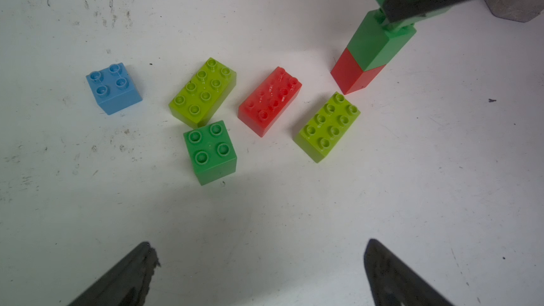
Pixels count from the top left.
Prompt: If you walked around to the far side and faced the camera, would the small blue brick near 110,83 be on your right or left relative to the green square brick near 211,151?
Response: Right.

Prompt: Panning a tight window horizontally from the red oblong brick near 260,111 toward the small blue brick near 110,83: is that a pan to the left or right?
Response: Left.

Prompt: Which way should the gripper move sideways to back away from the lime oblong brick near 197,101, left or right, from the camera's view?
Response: Right.

